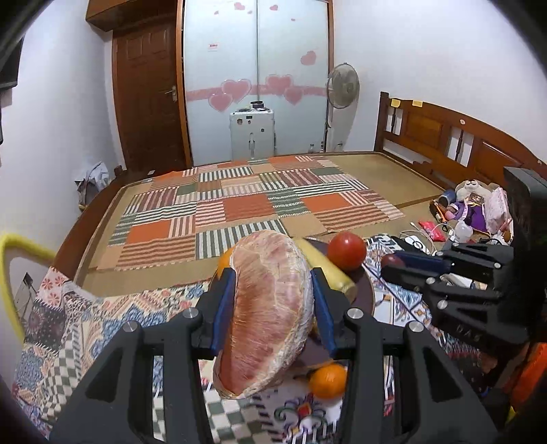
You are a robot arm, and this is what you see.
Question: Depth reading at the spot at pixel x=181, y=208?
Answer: 79.6 cm

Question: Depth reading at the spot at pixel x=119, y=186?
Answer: 98.0 cm

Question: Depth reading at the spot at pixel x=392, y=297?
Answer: 23.6 cm

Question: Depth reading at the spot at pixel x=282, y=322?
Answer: 8.7 cm

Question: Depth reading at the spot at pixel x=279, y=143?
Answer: 207.1 cm

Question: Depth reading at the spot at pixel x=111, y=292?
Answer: 43.3 cm

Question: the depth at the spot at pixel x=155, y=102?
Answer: 187.6 cm

